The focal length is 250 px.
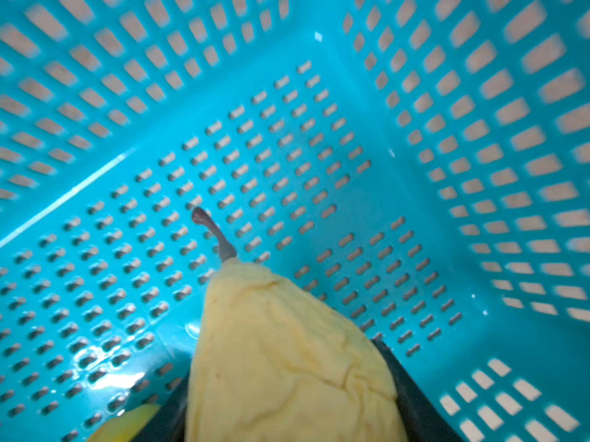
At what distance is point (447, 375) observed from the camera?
14.5 cm

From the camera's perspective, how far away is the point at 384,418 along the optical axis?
62 millimetres

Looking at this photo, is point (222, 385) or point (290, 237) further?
point (290, 237)

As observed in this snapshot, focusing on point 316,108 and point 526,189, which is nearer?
point 526,189

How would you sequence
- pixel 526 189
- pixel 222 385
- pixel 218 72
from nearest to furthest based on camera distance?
pixel 222 385, pixel 526 189, pixel 218 72

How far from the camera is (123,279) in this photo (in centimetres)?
14.0

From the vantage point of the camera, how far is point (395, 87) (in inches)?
4.78

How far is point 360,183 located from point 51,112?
148mm

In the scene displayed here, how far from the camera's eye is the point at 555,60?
7.2 cm

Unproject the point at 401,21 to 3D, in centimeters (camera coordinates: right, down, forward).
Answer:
(4.4, -7.7, 10.1)

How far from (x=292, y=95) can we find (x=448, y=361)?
172mm

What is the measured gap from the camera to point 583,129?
75mm

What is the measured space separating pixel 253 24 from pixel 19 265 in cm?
17.4

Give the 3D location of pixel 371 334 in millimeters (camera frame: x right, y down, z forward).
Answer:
(45, 62, 145)

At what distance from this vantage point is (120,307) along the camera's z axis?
141mm

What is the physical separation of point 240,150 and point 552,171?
135 millimetres

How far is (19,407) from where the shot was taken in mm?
139
